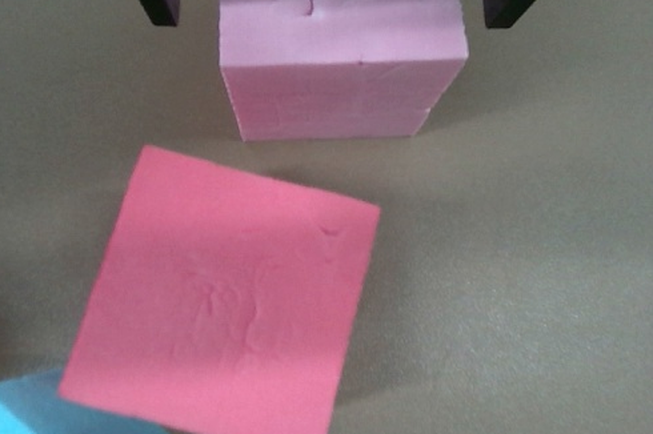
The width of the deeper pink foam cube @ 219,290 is 59 millimeters.
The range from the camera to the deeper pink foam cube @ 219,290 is 117 millimeters.
